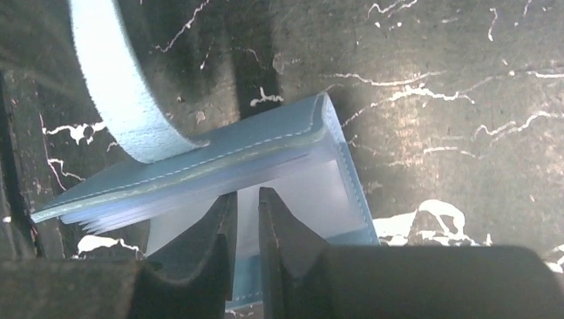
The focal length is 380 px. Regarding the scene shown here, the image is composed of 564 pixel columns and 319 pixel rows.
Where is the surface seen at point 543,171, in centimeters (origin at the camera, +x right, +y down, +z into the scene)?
(11.1, 0.5, 16.9)

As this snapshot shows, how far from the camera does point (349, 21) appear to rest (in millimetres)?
172

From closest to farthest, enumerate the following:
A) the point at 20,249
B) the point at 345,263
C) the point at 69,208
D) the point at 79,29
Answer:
1. the point at 345,263
2. the point at 79,29
3. the point at 69,208
4. the point at 20,249

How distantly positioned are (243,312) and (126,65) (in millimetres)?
148

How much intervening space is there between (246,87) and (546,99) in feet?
0.425

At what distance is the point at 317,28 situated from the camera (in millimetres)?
174

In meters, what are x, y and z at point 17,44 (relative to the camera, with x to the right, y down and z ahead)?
(-0.082, -0.036, 0.109)

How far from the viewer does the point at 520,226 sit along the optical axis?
0.174 m

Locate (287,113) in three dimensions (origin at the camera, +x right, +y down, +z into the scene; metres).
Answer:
(0.002, -0.018, 0.149)

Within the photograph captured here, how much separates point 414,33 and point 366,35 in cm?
2.0

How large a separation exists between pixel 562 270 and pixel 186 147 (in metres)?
0.169

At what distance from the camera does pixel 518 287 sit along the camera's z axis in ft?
0.109

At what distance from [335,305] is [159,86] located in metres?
0.177

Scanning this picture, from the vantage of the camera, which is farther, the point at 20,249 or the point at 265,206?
the point at 20,249

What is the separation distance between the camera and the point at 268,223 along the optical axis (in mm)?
103

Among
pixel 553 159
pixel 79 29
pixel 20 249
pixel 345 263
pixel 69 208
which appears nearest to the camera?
pixel 345 263

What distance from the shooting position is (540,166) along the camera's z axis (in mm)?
169

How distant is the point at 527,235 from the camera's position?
174 millimetres

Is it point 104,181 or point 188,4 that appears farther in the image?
point 188,4

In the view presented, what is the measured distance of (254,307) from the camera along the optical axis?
0.199 metres

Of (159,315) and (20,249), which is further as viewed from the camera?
(20,249)

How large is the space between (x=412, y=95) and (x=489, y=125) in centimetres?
3.5

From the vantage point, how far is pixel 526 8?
16.1 centimetres
